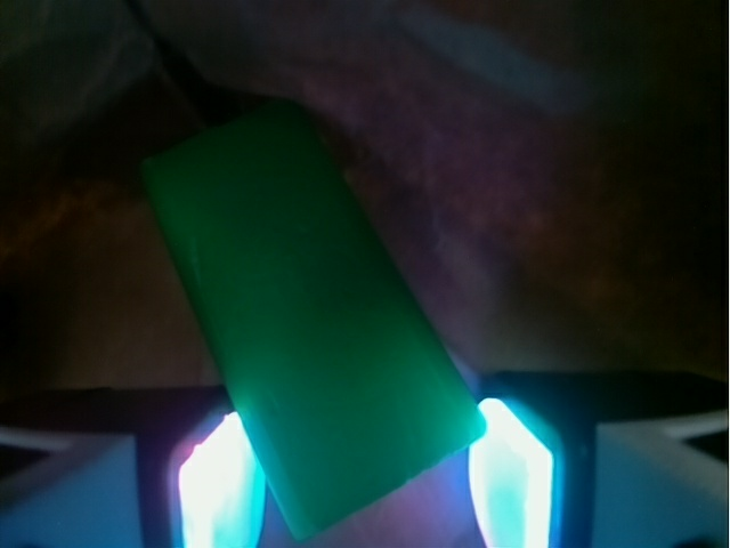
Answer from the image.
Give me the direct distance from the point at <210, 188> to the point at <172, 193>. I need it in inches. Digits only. 0.3
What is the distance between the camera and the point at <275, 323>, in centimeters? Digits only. 6.9
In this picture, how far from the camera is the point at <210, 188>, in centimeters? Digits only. 7.4
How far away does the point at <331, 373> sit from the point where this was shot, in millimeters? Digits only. 68
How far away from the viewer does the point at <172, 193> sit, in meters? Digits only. 0.074
